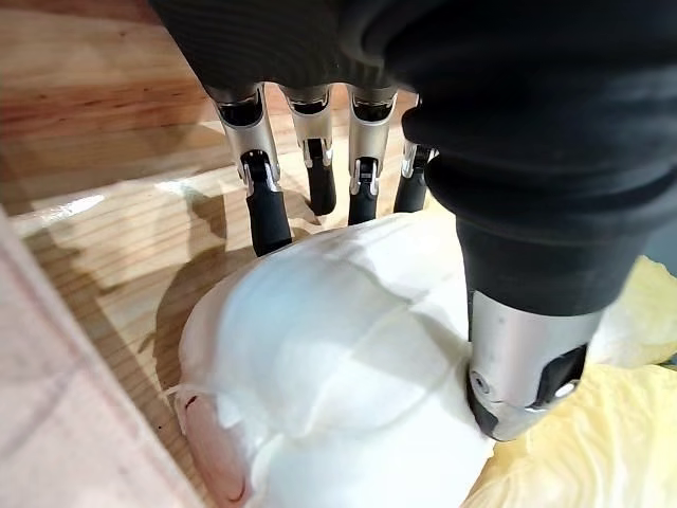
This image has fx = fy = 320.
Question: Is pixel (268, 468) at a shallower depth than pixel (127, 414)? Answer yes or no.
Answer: yes

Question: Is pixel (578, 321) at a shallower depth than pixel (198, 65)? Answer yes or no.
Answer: yes

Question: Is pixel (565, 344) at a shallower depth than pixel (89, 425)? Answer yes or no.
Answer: yes

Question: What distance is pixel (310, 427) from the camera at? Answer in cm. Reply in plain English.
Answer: It's 8.1 cm away.

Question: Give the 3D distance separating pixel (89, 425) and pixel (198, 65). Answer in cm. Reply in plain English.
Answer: Somewhere around 10.7 cm.

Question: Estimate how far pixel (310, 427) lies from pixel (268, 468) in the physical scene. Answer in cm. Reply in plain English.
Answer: Just about 1.3 cm.

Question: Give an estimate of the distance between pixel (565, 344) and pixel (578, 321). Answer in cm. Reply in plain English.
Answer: The distance is about 0.7 cm.

